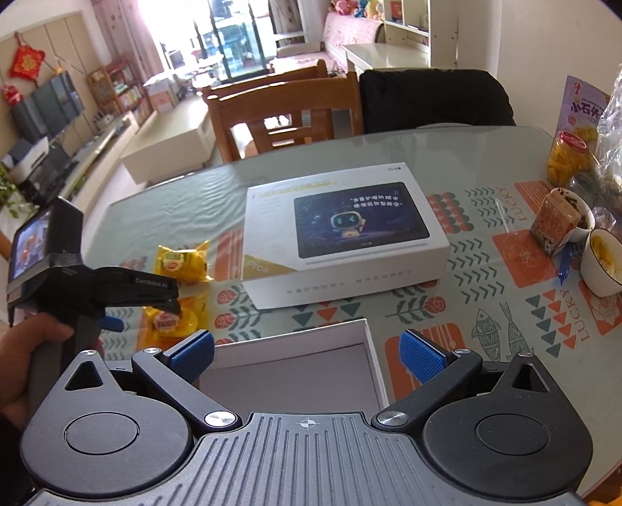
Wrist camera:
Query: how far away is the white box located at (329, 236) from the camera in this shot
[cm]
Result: Looks like 35cm.
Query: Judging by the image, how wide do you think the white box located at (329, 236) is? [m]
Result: 0.25m or so.
